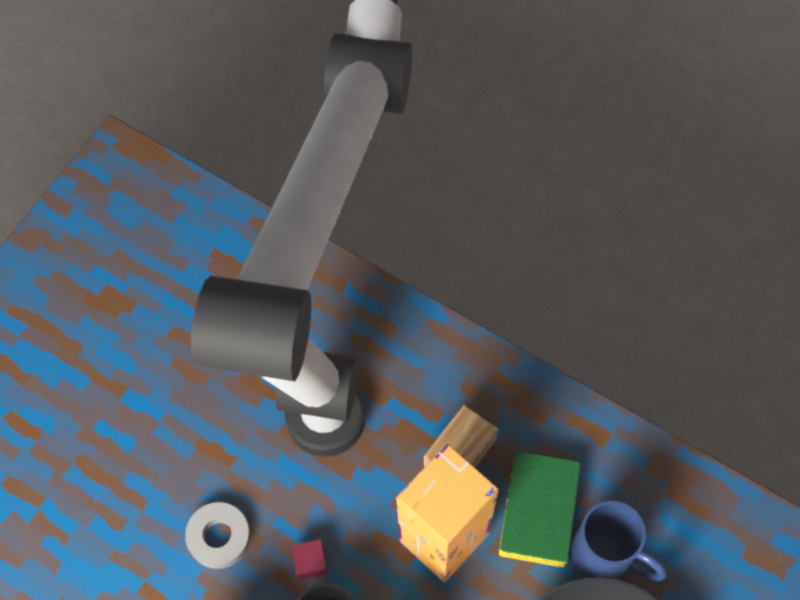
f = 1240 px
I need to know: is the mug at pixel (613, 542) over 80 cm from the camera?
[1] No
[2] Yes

2

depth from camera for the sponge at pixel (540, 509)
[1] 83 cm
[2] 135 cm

2

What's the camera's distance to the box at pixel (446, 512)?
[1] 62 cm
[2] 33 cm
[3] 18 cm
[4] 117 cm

4

